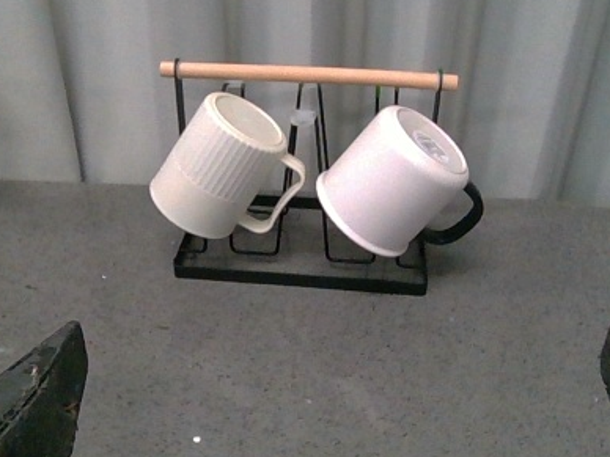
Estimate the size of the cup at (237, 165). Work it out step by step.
Physical size ≈ 11.4 cm
Opposite edges: (193, 234), (269, 117)
Apparent size = √((269 − 193)² + (234 − 117)²) = 140 px
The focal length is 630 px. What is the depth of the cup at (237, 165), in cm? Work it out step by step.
Distance = focal length × physical size / apparent size = 630 × 11.4 / 140 = 51.3 cm
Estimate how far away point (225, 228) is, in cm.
52.1
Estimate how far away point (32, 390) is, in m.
0.080
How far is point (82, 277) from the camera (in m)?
0.564
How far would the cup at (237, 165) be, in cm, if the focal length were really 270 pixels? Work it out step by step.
Distance = focal length × physical size / apparent size = 270 × 11.4 / 140 = 22.0 cm
